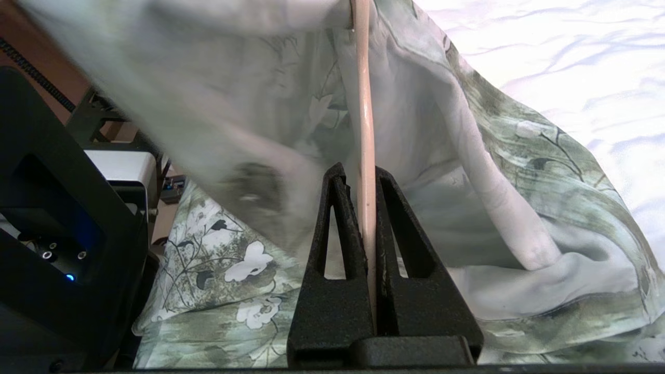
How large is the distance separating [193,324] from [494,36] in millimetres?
497

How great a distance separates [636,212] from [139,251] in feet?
1.755

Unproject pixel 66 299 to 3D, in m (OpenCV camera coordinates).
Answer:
(-0.258, 0.107, 0.323)

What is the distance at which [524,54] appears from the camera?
40.5cm

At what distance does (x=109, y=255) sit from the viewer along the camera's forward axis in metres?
0.386

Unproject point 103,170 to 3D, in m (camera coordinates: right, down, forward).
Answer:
(-0.325, -0.026, 0.472)

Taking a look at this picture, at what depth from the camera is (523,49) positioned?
412mm

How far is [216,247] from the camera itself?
14.24 inches

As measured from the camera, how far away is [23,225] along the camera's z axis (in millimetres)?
380

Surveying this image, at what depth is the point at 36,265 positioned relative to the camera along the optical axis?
0.289m

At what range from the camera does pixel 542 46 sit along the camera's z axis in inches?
15.93

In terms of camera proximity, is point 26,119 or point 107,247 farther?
point 107,247

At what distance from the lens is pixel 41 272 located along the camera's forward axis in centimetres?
29.4

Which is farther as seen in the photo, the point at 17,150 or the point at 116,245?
the point at 116,245

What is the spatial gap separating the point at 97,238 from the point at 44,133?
139 millimetres

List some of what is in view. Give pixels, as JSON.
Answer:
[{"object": "cream wire hanger", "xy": [364, 104]}]

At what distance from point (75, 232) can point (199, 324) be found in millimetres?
191

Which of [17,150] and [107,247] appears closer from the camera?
[17,150]
